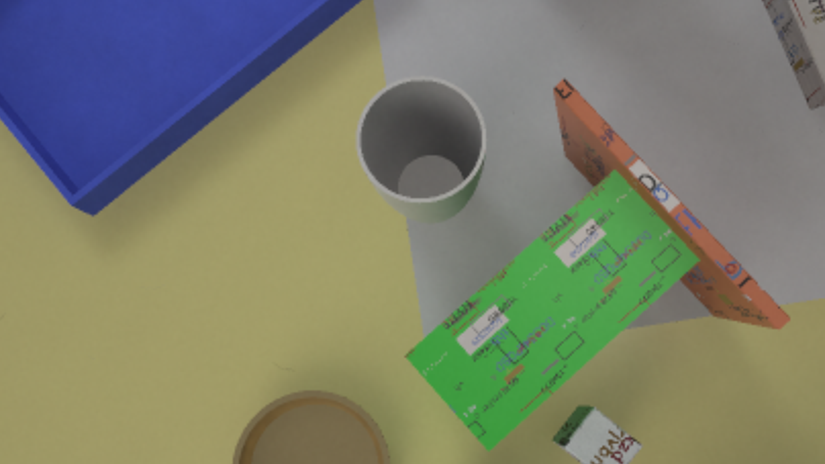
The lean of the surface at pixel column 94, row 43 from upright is 90°.
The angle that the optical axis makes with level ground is 78°.
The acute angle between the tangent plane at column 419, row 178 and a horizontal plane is 0°.
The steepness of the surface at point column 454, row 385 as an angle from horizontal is 0°.
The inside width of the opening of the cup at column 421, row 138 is 0.052 m.
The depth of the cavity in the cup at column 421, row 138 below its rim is 0.085 m.
